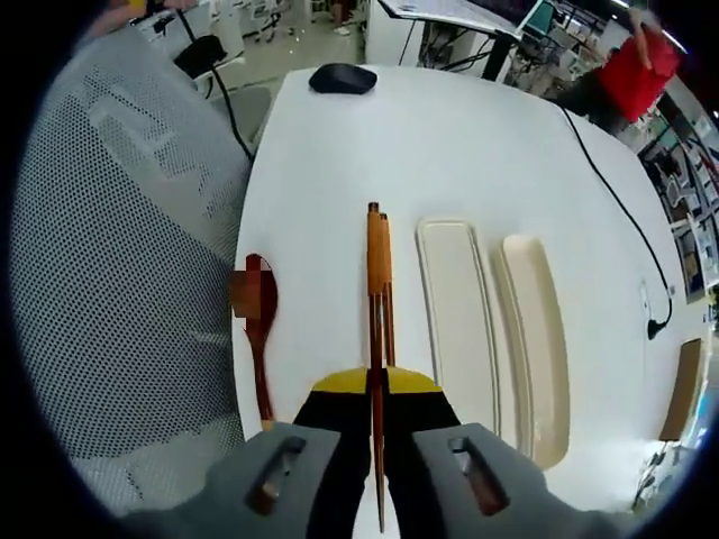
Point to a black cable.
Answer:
(608, 185)

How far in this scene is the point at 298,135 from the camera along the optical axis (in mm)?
244

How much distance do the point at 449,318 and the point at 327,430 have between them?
144mm

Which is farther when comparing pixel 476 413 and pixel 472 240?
pixel 472 240

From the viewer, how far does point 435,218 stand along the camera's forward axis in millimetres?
211

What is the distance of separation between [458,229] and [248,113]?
1.349m

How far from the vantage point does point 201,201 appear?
0.171 m

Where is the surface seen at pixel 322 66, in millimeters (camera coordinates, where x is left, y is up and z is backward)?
(73, 289, -257)

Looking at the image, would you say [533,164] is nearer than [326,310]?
No

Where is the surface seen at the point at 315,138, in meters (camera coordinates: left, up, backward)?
(0.066, 0.143, -0.242)

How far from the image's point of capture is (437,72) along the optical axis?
0.324 m

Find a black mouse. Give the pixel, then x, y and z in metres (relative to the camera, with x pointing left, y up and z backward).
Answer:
(342, 79), at (0.043, 0.259, -0.260)

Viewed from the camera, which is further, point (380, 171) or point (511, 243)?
point (380, 171)

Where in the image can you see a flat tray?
[456, 325]

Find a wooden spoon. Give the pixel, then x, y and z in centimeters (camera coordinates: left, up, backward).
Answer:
(258, 359), at (8.8, -7.5, -15.8)

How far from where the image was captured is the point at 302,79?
297mm

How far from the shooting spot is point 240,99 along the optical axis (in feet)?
3.525

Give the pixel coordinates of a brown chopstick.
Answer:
(372, 258)

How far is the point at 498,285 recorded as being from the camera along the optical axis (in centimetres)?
19.2

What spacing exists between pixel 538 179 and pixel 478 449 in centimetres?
31.9

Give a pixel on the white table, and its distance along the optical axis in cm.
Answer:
[451,146], 24.7 cm

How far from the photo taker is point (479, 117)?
277 millimetres

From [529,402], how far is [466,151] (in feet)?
0.909
